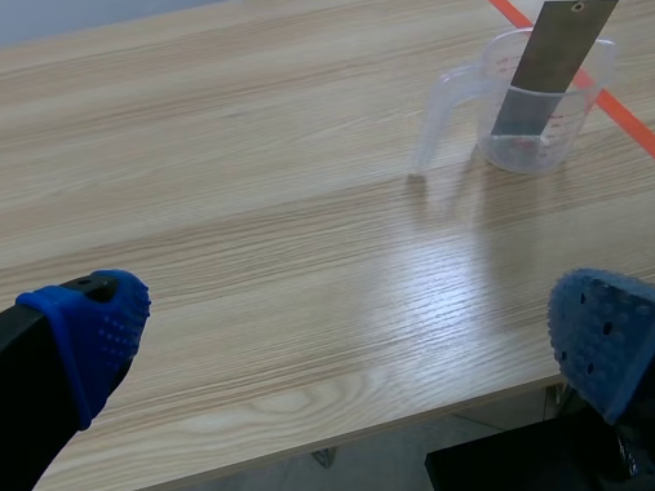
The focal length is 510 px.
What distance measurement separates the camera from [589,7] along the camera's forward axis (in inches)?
12.93

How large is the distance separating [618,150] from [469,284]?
0.201 m

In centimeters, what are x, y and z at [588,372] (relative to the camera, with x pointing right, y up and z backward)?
(5.0, -2.4, -9.7)

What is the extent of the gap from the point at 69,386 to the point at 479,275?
1.055 ft

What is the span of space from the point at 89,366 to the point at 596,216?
1.313 ft

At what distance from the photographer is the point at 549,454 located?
0.501m

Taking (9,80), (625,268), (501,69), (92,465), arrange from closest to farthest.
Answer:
(92,465) < (625,268) < (501,69) < (9,80)

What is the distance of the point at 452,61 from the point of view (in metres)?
0.551

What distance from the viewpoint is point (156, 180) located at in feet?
1.489

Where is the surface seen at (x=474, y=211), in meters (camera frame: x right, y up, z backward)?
(0.117, 0.027, -0.409)

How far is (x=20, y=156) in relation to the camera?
0.487 meters

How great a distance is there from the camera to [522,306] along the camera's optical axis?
0.350m

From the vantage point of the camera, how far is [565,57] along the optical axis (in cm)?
36.3

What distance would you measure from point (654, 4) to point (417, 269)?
47.6 centimetres

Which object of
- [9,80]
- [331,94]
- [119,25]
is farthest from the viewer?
[119,25]

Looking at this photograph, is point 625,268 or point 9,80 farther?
point 9,80

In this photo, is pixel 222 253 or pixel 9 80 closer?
pixel 222 253

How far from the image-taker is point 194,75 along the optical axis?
0.561 meters

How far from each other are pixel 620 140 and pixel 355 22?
1.060 feet

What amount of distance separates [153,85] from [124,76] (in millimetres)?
43

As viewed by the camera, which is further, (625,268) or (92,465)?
(625,268)

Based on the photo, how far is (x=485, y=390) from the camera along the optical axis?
0.313 meters

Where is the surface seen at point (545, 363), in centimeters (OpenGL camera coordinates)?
(13.8, -7.5, -32.2)
